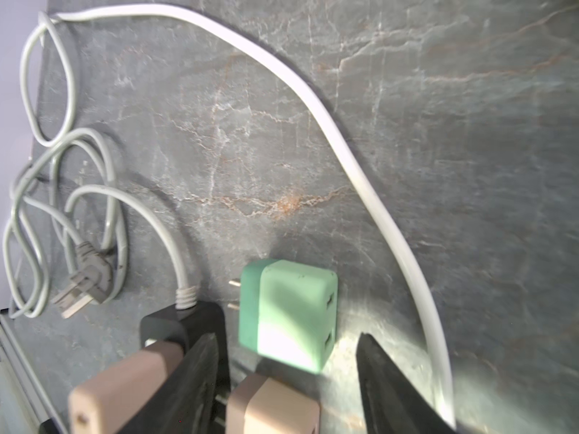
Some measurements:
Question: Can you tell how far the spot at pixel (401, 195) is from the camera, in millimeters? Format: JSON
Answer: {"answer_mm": 114}

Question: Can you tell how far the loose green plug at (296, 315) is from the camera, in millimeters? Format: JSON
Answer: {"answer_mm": 112}

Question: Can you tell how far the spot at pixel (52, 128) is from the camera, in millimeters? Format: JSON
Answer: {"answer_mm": 303}

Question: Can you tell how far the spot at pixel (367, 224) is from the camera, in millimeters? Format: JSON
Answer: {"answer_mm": 122}

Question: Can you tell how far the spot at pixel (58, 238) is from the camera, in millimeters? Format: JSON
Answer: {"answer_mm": 300}

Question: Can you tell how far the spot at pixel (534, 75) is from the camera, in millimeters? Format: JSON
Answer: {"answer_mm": 91}

